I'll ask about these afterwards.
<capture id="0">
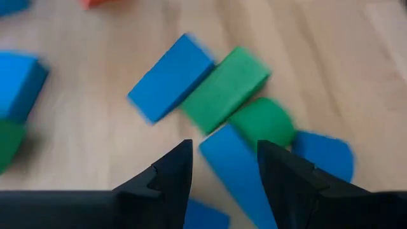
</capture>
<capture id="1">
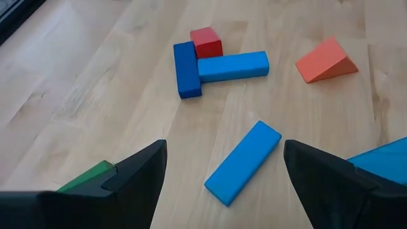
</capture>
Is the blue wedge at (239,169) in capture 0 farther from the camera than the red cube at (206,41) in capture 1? no
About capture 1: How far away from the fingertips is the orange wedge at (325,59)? around 6.6 in
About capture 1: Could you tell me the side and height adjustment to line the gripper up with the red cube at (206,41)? left by 0.3 in; up by 2.2 in
